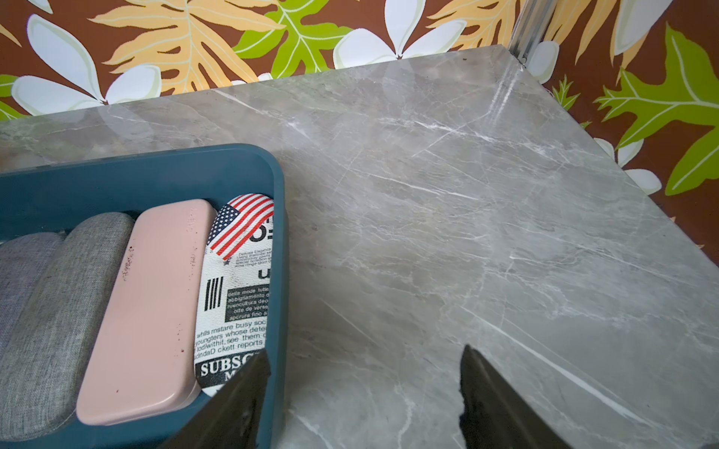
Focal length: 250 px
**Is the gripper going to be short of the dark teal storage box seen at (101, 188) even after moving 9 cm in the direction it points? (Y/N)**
Y

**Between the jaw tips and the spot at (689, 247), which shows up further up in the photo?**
the spot at (689, 247)

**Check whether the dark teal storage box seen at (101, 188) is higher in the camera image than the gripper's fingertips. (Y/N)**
Y

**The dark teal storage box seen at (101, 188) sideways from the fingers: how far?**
left by 24.4 cm

